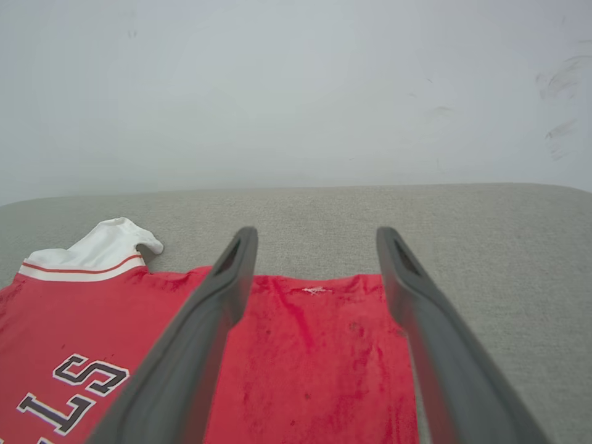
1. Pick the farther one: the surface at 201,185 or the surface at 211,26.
the surface at 201,185
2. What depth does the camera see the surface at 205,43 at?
53.8 cm
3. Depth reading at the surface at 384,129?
55.7 cm
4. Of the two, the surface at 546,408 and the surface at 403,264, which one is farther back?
the surface at 546,408
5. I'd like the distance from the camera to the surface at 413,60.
48.4 cm
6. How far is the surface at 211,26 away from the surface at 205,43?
3.0 cm
